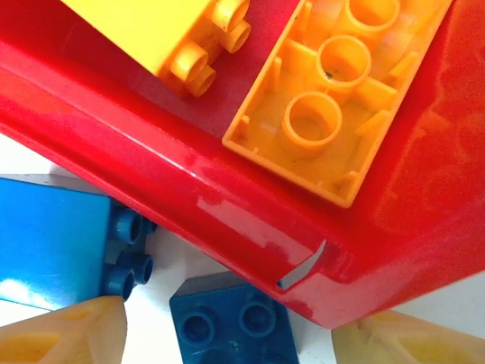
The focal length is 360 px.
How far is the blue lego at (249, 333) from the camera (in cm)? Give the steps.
True span ≈ 3.0 cm
Edge pixels: (180, 349), (289, 325)
Apparent span = √((289 - 180)² + (349 - 325)²) = 112 px
Distance from the camera = focal length · true span / apparent span = 360 · 3.0 / 112 = 9.6 cm
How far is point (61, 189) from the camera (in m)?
0.089
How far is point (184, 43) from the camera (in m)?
0.082
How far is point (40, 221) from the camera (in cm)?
9.0
